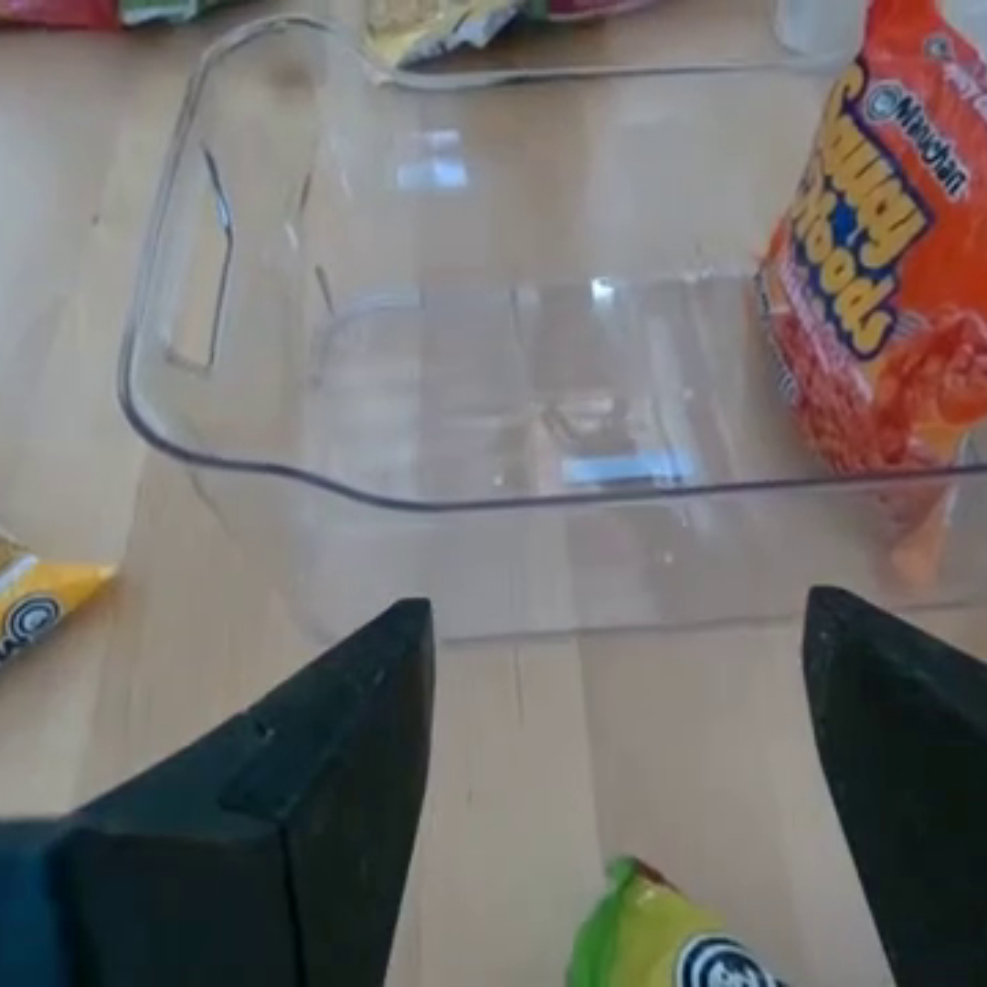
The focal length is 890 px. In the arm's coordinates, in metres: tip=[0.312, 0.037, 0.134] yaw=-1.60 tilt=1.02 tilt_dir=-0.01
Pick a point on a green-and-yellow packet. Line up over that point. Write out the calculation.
Green-and-yellow packet: at (670, 939)
Where the gripper would land: (598, 895)
Gap right in the image: about 0.013 m
Gap up in the image: about -0.018 m
Image right, in the arm's axes = (cos(yaw), sin(yaw)) = (cos(-1.60), sin(-1.60)) = (-0.029, -1.000)
Image up, in the arm's axes = (-sin(yaw), cos(yaw)) = (1.000, -0.029)
Move = gap right * image right + gap up * image up = 0.013 * (-0.029, -1.000) + (-0.018) * (1.000, -0.029) = (-0.018, -0.012) m
New position = tip + move = (0.312, 0.037) + (-0.018, -0.012) = (0.294, 0.025) m
Distance to move = sqrt((-0.018)^2 + (-0.012)^2) = 0.022 m
Already lined up (within 0.02 m)? 0.022 >= 0.02, so no
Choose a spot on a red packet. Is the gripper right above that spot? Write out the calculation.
Red packet: at (941, 245)
Where the gripper would land: (598, 895)
Gap right in the image: about 0.097 m
Gap up in the image: about 0.142 m
Image right, in the arm's axes = (cos(yaw), sin(yaw)) = (cos(-1.60), sin(-1.60)) = (-0.029, -1.000)
Image up, in the arm's axes = (-sin(yaw), cos(yaw)) = (1.000, -0.029)
Move = gap right * image right + gap up * image up = 0.097 * (-0.029, -1.000) + 0.142 * (1.000, -0.029) = (0.139, -0.101) m
New position = tip + move = (0.312, 0.037) + (0.139, -0.101) = (0.451, -0.064) m
Distance to move = sqrt(0.139^2 + (-0.101)^2) = 0.172 m
Lined up (within 0.02 m)? 0.172 >= 0.02, so no
